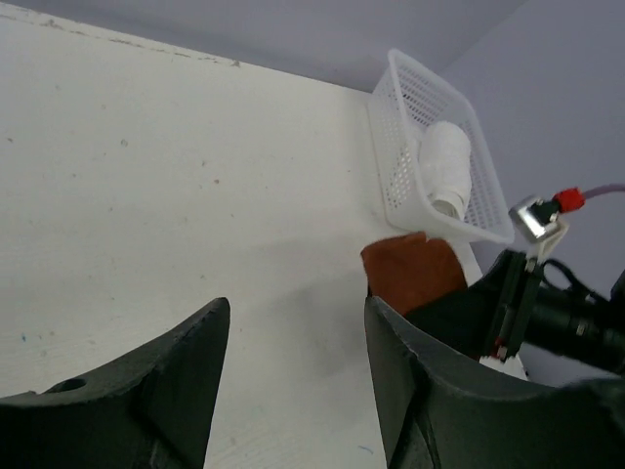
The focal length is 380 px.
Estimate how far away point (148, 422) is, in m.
0.073
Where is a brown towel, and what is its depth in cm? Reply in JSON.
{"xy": [413, 269], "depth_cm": 36.6}
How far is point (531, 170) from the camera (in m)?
0.736
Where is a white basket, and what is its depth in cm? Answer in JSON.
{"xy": [422, 98], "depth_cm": 77.0}
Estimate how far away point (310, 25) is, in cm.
57.8
